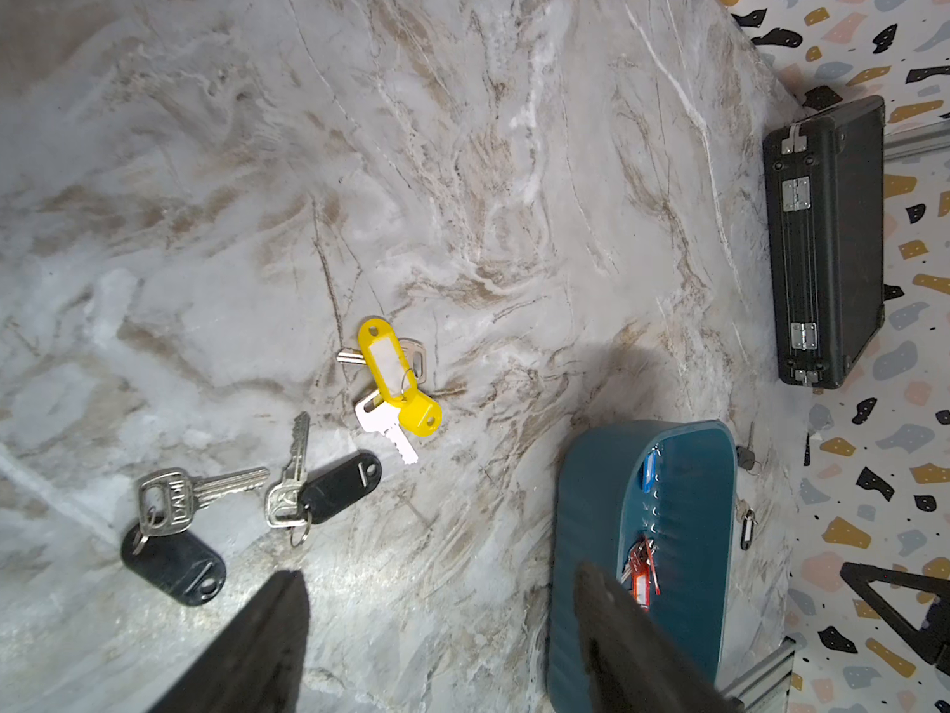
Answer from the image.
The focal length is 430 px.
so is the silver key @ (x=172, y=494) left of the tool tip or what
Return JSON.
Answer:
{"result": true}
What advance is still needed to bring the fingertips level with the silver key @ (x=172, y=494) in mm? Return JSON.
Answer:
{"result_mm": 78}
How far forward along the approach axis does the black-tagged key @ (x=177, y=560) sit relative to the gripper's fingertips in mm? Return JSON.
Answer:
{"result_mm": 67}
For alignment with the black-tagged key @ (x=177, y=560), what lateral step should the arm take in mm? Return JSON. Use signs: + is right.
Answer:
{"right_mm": -118}
